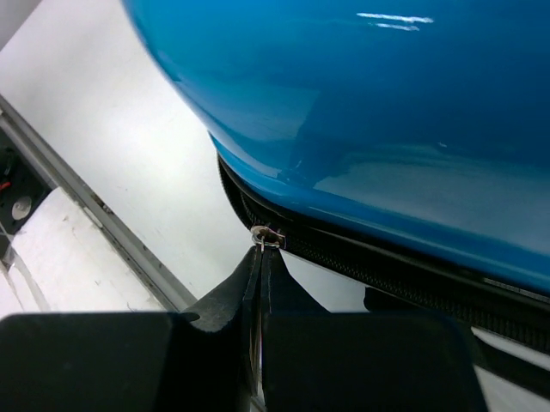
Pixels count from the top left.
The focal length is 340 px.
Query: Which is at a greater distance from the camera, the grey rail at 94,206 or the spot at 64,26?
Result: The spot at 64,26
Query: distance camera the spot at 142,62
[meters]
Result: 0.412m
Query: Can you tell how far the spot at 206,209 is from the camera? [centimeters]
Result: 31.3cm
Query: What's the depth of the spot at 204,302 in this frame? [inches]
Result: 3.4in
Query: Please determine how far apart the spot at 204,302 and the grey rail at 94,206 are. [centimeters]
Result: 33.4cm
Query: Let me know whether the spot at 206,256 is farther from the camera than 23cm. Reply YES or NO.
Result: YES
